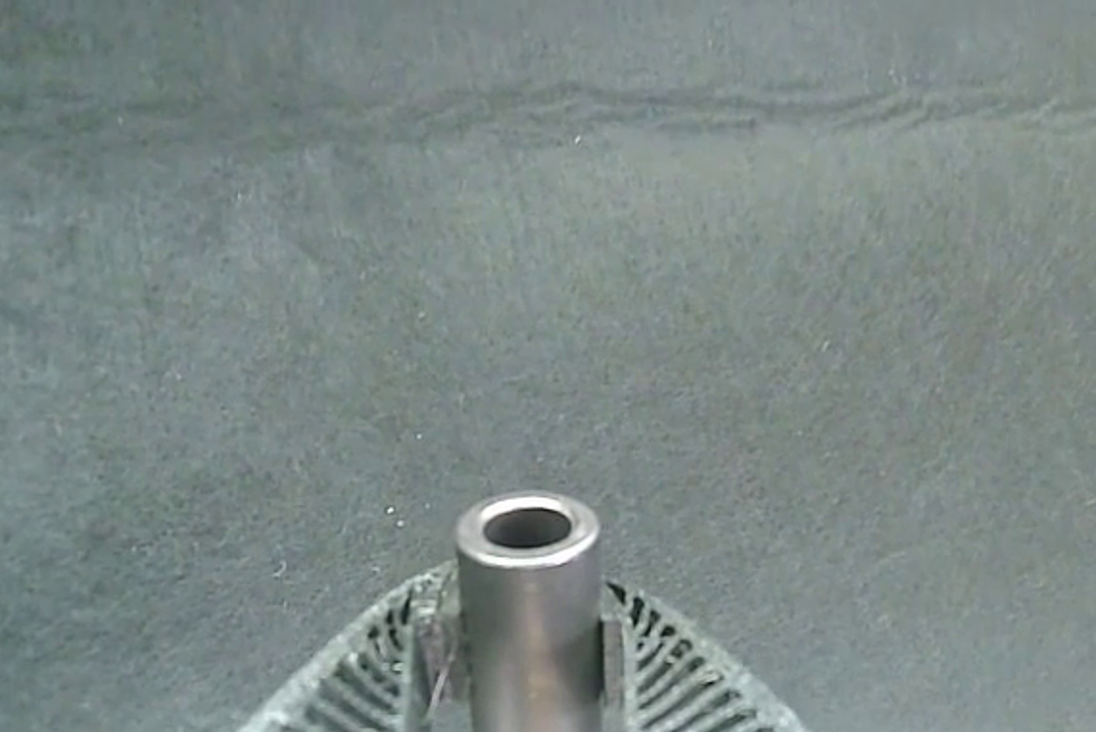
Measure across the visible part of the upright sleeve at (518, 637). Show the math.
True size ≈ 2.0 cm
Edge pixels: (458, 636), (603, 639)
Size in pixels = √((603 − 458)² + (639 − 636)²) = 145 px
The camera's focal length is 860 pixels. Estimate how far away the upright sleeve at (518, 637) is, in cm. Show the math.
Distance = focal length × true size ÷ size in pixels = 860 × 2.0 ÷ 145 = 11.9 cm
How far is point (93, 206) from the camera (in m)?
0.20
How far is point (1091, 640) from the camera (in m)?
0.29
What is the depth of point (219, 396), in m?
0.20
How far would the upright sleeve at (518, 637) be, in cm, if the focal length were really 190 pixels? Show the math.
Distance = focal length × true size ÷ size in pixels = 190 × 2.0 ÷ 145 = 2.6 cm
